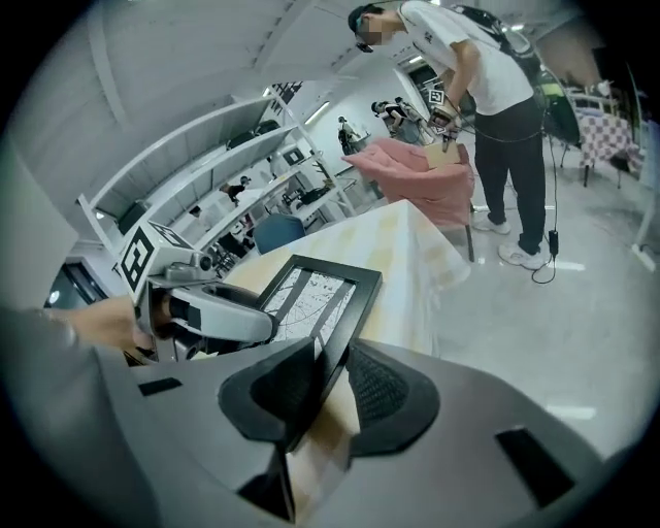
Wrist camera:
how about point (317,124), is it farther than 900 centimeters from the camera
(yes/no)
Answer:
No
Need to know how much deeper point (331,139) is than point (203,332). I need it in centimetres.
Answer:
430.3 centimeters
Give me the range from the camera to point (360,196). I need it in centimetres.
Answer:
287.9 centimeters
